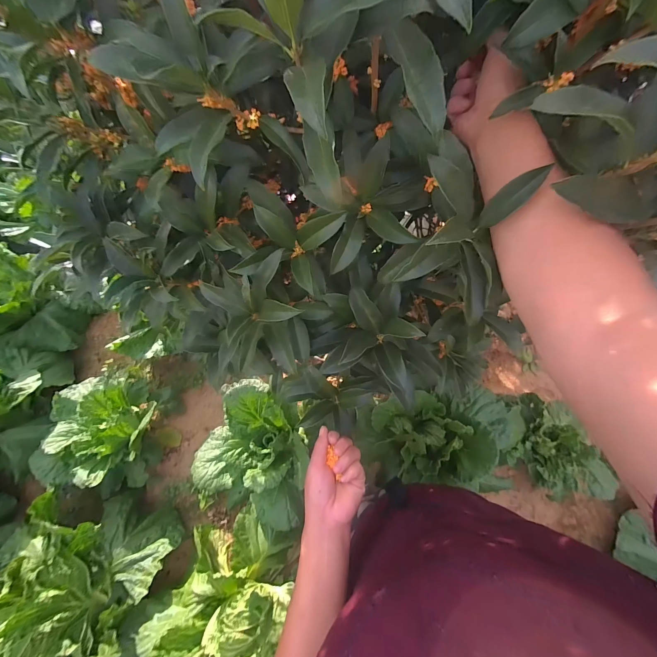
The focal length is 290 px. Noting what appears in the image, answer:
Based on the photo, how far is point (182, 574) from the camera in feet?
3.665

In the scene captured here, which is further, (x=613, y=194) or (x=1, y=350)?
(x=1, y=350)

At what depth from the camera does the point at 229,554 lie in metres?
1.122

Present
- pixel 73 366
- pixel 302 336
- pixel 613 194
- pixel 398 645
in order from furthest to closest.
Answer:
pixel 73 366, pixel 302 336, pixel 613 194, pixel 398 645

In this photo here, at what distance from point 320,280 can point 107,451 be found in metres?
1.157

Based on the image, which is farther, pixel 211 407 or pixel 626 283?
pixel 211 407

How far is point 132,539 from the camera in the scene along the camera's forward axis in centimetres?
101.8

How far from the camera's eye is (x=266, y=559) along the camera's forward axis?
1.058 meters

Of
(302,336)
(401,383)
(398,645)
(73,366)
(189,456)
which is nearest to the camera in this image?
(398,645)

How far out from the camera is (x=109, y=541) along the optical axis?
40.97 inches

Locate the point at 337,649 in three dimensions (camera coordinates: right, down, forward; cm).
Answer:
(0.7, 24.5, 22.3)

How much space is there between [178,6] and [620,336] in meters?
0.399

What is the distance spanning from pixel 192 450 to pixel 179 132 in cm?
128.8

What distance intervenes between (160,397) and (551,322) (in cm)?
140.7

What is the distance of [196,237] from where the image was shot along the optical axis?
0.375 m

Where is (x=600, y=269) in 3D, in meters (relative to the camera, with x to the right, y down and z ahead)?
(0.211, -0.046, 0.227)

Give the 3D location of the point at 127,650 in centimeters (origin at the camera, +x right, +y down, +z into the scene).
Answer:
(-61.4, 98.2, 89.3)

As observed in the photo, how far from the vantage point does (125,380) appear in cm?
122.7

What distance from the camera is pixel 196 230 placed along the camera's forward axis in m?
0.371

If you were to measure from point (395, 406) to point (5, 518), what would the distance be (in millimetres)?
1613

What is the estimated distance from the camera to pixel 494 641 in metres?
0.183

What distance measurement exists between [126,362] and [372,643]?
1.683 metres

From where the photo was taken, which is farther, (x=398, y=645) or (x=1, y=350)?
(x=1, y=350)
